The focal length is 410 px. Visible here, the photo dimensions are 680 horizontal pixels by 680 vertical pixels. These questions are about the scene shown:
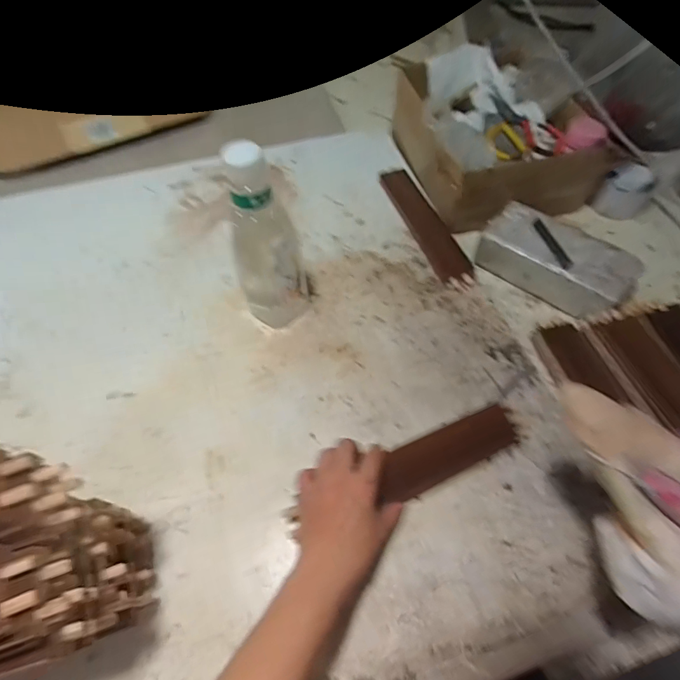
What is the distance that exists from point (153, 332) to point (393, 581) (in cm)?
44.0

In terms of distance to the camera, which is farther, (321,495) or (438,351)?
(438,351)

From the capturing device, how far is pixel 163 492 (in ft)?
1.501

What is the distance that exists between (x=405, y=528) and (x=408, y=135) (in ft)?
2.150

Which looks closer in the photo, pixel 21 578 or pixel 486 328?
pixel 21 578

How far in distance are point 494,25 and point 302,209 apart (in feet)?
2.317

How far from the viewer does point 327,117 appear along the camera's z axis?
87.3 centimetres

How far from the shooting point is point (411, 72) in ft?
2.492

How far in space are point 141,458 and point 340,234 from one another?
0.441 metres

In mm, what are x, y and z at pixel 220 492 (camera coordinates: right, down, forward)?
(-132, 169, 458)

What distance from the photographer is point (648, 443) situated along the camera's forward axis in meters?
0.283

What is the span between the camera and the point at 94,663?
37.8 cm

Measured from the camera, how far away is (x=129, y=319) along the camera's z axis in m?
0.598

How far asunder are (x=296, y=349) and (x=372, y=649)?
333mm

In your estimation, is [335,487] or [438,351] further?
[438,351]

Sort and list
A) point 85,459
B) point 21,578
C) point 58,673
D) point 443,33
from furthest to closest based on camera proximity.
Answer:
point 443,33, point 85,459, point 58,673, point 21,578

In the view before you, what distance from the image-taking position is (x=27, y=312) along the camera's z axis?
0.604m

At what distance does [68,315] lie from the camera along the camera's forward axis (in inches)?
23.76

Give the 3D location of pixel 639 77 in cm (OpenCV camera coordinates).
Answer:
(52.3, -45.8, 72.2)

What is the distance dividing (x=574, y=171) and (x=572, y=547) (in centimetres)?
53.8

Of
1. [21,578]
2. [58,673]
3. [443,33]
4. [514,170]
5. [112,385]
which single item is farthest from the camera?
[443,33]

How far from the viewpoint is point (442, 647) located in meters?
0.380

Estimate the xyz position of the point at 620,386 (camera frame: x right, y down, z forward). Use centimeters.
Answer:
(33.9, 5.6, 49.8)
